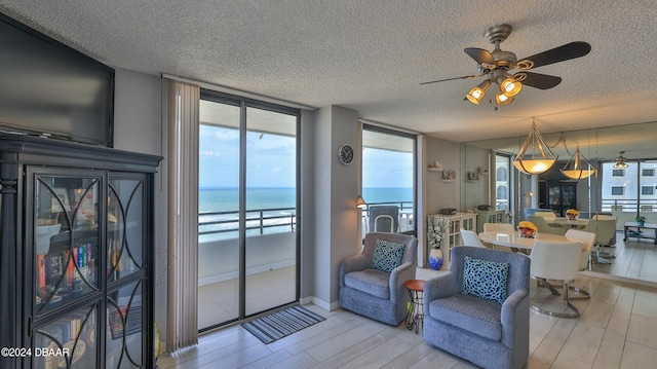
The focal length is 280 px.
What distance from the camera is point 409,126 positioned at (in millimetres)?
4961

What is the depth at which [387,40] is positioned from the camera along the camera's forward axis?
6.56ft

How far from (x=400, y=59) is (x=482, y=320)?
224 centimetres

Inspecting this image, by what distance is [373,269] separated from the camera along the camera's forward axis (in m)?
3.68

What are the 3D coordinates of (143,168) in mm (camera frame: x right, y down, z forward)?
(-1342, -119, 2064)

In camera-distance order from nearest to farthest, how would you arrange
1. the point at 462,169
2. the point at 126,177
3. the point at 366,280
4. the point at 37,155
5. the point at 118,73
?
the point at 37,155, the point at 126,177, the point at 118,73, the point at 366,280, the point at 462,169

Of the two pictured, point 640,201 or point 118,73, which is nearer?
point 118,73

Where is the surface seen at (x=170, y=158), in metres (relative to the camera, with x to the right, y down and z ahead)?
(-1.49, -0.24, 2.70)

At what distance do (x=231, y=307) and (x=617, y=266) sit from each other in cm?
623

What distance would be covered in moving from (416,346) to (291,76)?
286 centimetres

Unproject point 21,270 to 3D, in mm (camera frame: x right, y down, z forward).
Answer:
(-1370, 384, 1270)

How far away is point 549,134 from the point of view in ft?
17.2

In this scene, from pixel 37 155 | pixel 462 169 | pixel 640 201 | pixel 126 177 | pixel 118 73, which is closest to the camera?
pixel 37 155

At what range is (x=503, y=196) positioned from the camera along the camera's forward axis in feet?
20.1

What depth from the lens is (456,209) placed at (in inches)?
246

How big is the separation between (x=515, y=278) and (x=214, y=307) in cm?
313

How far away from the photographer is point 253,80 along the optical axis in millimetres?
2814

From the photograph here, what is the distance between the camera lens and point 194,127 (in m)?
2.82

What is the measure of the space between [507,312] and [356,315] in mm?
1712

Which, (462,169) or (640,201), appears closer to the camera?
(640,201)

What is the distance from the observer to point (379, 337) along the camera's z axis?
9.69 ft

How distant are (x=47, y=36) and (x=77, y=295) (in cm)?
173

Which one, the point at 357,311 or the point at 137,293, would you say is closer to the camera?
the point at 137,293
